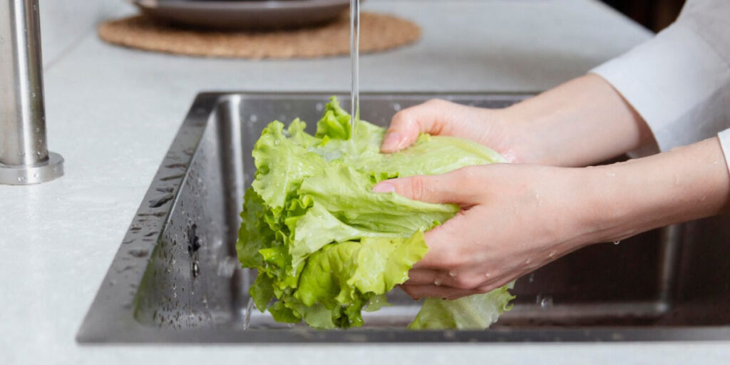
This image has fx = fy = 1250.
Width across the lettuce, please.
171 mm
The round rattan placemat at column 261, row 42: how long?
334 mm
